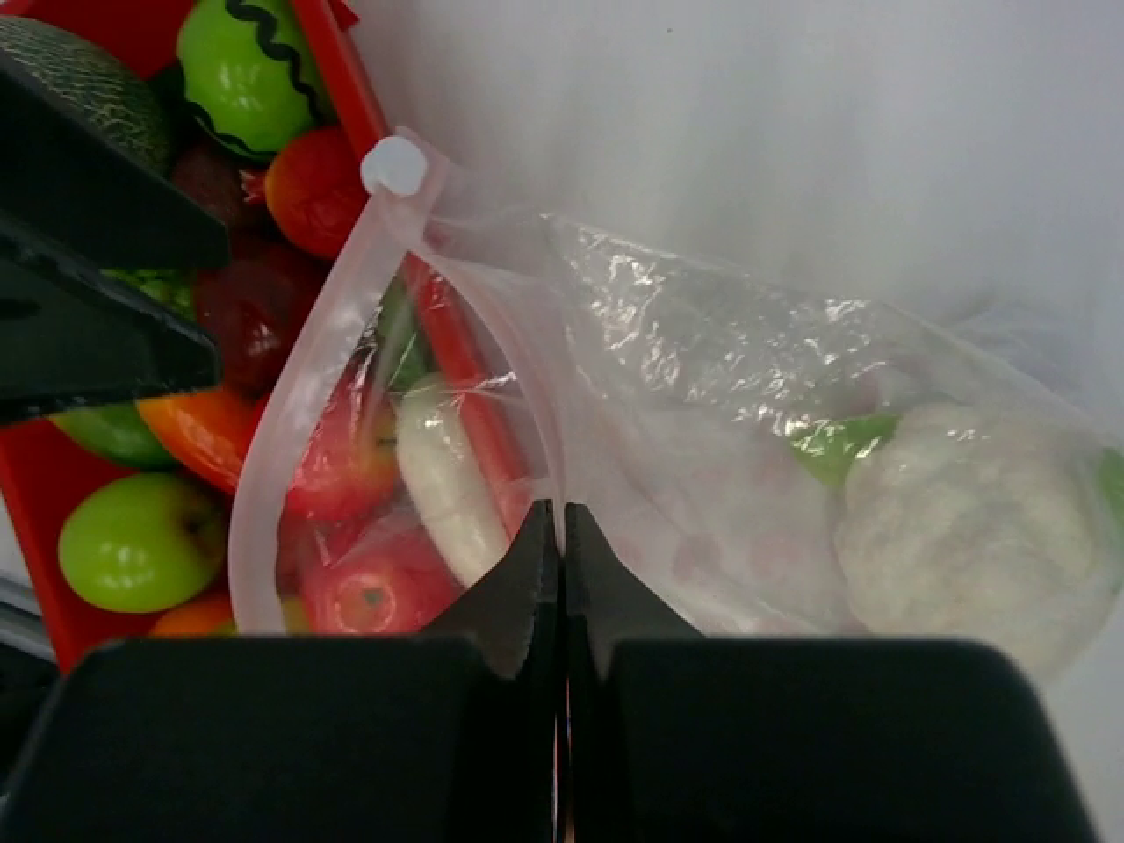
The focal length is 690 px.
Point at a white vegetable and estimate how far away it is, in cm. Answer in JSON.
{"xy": [439, 466], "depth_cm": 33.3}
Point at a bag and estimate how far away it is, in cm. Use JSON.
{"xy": [805, 464], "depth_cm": 32.8}
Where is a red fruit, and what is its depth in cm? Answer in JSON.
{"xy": [255, 302], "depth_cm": 34.4}
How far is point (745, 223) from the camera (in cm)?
34.8
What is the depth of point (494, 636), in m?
0.08
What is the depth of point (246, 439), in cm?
36.9
